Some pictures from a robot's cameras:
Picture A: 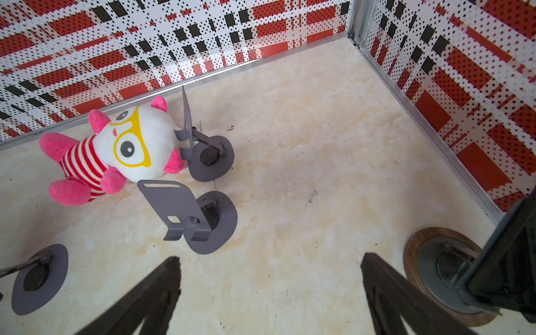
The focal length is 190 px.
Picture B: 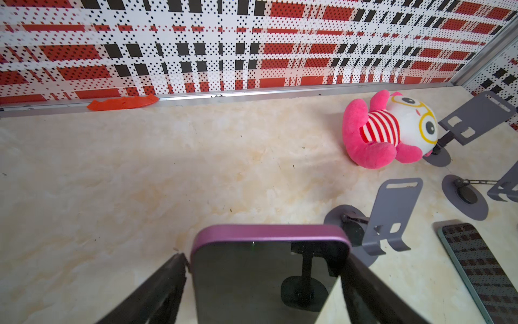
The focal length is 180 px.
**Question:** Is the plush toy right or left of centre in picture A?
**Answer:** Left

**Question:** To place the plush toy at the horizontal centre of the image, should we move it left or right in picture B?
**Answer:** Left

